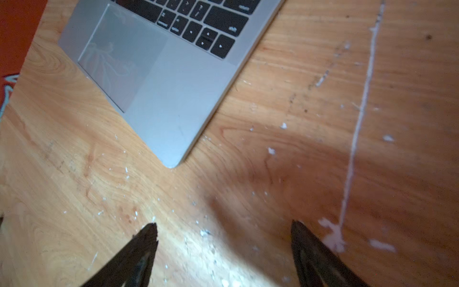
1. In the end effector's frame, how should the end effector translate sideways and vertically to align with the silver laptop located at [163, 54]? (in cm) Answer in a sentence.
To center the silver laptop located at [163, 54] on the tool axis, the gripper moves 6.3 centimeters left and 8.8 centimeters up.
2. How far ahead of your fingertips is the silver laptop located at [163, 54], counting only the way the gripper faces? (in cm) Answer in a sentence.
In the pointing direction, the distance still to close between the jaws and the silver laptop located at [163, 54] is 11.7 centimeters.
